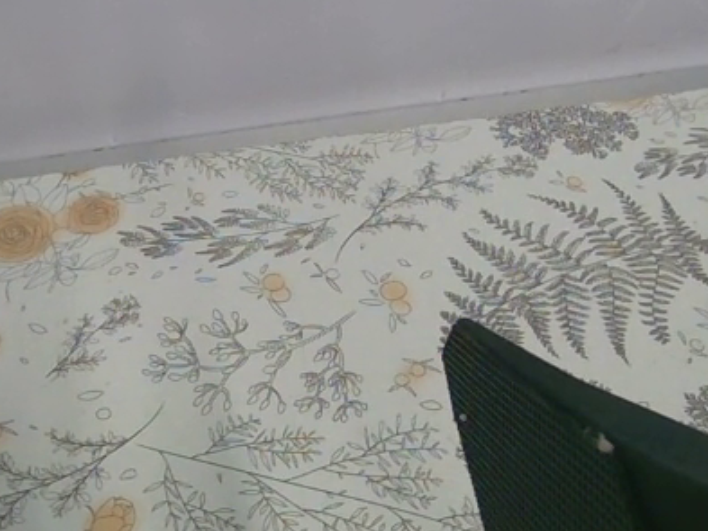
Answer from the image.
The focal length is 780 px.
Find the distance between the surface at (492,135) and the surface at (247,144). Measure in cm.
=> 13.8 centimetres.
Who's closer to the camera, the surface at (492,135) or the surface at (501,427)?
=> The surface at (501,427).
Distance of the surface at (8,454) from camera < 74 centimetres?
=> Yep.
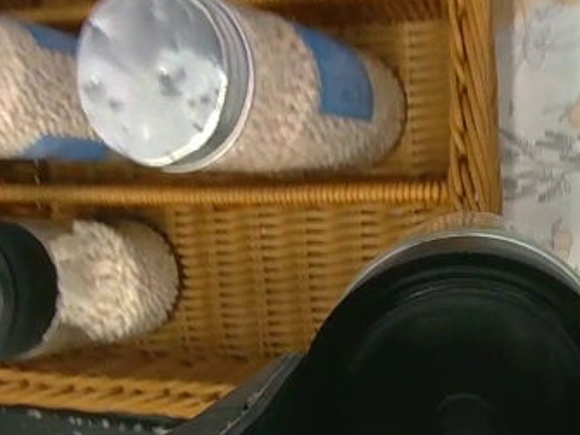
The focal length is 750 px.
Find the distance between the surface at (211,434) and the surface at (453,359). Measure in cm.
=> 4.4 centimetres.
Who's closer to the camera, the surface at (213,166) or the surface at (456,430)?
=> The surface at (456,430).
Distance of the surface at (334,175) from camera < 80 centimetres?
=> Yep.
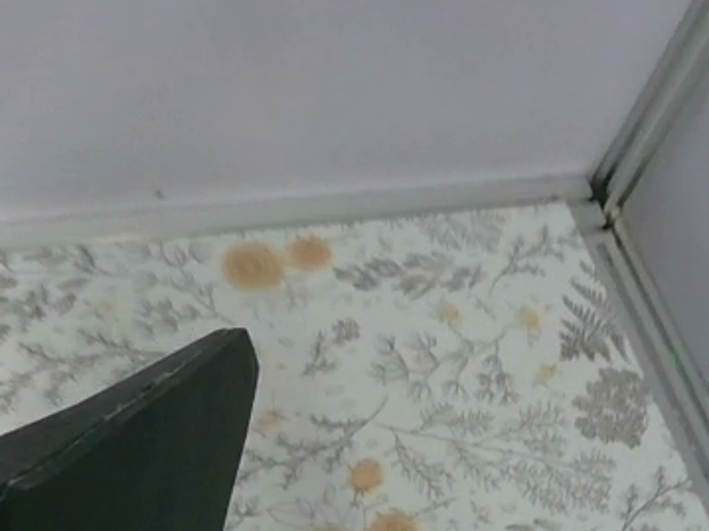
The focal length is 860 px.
Find the distance between the surface at (81,95) and the surface at (30,145). Measure in cm.
=> 5.0 centimetres.
Who's closer to the camera, the surface at (441,472) or the surface at (648,156)?
=> The surface at (441,472).
Distance of the surface at (623,235) from camera < 50 centimetres?
=> Nope.
